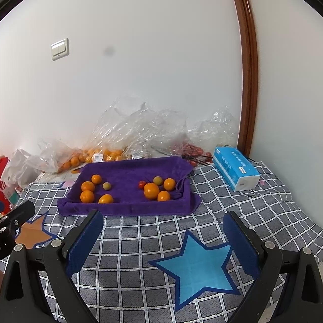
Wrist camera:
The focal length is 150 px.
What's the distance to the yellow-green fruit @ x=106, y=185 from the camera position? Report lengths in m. 0.422 m
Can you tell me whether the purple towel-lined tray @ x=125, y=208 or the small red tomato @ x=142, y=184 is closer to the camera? The purple towel-lined tray
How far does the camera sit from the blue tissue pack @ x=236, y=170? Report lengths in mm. 376 mm
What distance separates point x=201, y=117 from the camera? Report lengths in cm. 62.5 cm
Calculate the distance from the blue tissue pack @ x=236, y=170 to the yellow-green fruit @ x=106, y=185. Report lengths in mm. 365 mm
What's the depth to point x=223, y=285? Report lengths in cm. 18.3 cm
